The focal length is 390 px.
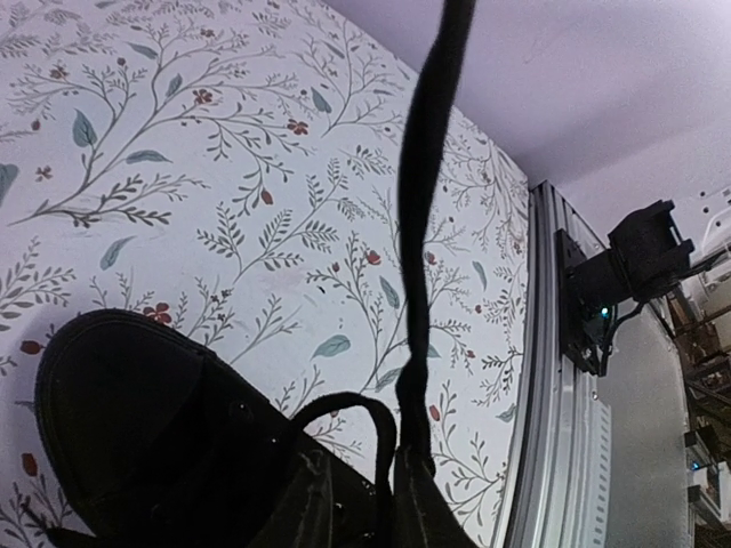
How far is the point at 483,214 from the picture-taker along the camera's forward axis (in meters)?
0.38

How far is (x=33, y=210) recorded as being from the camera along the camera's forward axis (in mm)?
144

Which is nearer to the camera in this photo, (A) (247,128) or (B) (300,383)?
(B) (300,383)

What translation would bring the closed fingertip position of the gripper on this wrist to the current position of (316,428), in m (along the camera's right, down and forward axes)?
(-0.023, 0.028, 0.088)

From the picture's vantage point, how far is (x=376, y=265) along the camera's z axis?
25.7 centimetres

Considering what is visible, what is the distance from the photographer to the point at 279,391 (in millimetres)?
181

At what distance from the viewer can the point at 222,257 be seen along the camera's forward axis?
19.7cm

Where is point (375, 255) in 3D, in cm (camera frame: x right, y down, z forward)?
(0.9, -0.9, 26.2)

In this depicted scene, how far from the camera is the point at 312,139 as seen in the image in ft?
0.92

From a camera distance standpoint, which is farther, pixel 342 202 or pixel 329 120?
pixel 329 120

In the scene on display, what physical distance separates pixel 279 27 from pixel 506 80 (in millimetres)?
310

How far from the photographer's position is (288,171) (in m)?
0.25

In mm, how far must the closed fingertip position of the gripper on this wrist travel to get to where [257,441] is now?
45

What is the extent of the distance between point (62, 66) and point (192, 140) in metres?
0.11

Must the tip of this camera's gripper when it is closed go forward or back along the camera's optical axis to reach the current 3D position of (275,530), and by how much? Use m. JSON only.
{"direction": "back", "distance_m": 0.035}

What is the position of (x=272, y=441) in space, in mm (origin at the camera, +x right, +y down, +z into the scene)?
(-31, 60, 124)

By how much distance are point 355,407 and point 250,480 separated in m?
0.10

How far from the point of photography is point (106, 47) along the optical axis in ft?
0.69

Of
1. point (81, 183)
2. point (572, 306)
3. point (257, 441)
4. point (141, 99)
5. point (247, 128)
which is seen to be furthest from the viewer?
point (572, 306)

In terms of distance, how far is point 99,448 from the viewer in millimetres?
96

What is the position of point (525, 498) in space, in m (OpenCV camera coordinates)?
(0.120, 0.168, 0.234)

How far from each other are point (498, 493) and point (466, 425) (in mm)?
57

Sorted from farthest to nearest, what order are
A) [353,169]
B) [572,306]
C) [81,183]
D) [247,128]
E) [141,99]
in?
[572,306] → [353,169] → [247,128] → [141,99] → [81,183]

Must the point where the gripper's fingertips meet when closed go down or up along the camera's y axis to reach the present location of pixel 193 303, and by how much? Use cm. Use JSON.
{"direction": "up", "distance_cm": 3.5}

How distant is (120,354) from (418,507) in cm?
10.5

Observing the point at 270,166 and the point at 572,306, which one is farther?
the point at 572,306

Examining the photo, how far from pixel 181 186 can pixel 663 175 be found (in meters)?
0.66
